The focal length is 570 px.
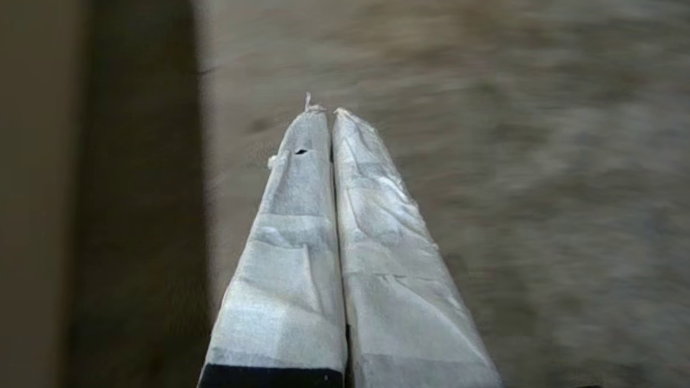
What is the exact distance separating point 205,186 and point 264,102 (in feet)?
0.473

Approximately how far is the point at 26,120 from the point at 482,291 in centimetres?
54.4

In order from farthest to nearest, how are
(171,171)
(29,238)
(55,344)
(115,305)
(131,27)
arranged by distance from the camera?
(131,27), (171,171), (115,305), (55,344), (29,238)

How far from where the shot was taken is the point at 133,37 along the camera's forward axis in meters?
0.774

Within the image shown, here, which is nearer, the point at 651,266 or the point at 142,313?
the point at 142,313

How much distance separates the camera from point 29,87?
0.429 m

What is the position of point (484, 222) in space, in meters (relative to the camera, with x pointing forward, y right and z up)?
(0.746, 0.173, -0.036)

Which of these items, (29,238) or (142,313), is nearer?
(29,238)

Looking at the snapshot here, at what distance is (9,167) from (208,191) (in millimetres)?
342

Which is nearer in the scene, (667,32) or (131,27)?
(131,27)

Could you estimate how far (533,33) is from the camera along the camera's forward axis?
84.9 centimetres

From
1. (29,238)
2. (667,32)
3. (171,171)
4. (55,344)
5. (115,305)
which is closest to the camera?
(29,238)

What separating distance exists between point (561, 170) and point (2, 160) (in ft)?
2.193

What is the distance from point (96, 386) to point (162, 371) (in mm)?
77

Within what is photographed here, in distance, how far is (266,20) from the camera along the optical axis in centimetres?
80.8

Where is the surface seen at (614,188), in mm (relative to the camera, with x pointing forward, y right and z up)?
(782, 347, 8)

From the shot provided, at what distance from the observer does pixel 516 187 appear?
767mm

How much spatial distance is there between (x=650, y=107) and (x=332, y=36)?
45.3cm

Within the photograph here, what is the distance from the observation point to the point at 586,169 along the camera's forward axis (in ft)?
2.581

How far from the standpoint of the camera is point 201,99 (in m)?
0.756

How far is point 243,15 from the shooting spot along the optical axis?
0.807 metres

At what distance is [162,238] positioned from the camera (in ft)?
2.265

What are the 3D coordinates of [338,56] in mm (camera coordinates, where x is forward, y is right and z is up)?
(801, -13, 197)
